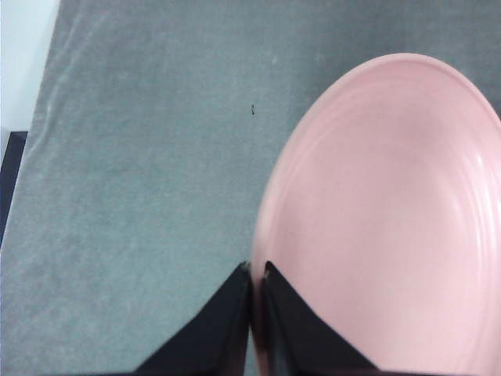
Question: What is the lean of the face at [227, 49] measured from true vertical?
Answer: about 90°

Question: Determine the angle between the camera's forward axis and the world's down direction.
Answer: about 19°

